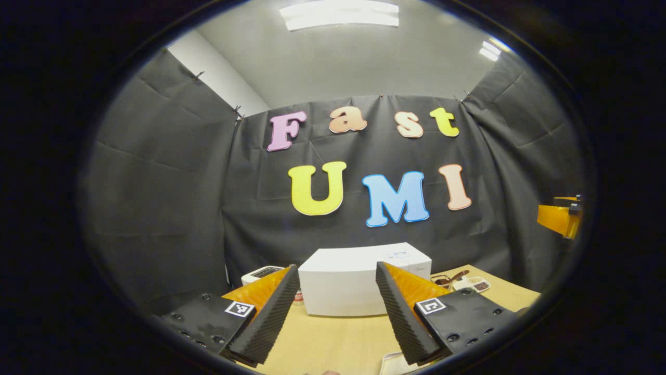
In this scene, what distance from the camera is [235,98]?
1588 millimetres

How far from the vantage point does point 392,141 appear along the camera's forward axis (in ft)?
3.213

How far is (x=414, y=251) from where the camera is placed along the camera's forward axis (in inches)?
21.12

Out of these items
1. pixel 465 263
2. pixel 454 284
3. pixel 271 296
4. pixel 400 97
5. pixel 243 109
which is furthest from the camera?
pixel 243 109

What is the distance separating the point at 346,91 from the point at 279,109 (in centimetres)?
148.1

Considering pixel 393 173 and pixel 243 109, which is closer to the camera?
pixel 393 173

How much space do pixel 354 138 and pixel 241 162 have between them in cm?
78.9

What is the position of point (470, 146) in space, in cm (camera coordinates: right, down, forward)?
(102.3, -37.0, 88.5)

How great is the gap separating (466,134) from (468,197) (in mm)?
594

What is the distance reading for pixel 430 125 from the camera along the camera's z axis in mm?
989

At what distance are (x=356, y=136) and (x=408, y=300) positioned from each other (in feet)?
3.499

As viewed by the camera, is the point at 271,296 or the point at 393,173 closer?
the point at 271,296

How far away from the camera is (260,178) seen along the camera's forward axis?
1.000 meters

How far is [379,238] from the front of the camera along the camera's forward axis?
2.706 ft

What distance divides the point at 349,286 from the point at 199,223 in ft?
2.851

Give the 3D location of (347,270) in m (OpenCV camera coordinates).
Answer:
(0.045, 0.282, 0.462)

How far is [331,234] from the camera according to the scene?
0.861m

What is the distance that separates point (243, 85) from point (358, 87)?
1.740 m

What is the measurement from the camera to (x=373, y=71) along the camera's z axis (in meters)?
1.690

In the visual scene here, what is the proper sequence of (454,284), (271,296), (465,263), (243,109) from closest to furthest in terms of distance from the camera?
(271,296) < (454,284) < (465,263) < (243,109)

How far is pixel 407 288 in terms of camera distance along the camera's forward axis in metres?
0.089

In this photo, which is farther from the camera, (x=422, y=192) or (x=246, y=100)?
(x=246, y=100)

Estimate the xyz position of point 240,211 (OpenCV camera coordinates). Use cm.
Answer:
(-57.0, 14.5, 90.5)
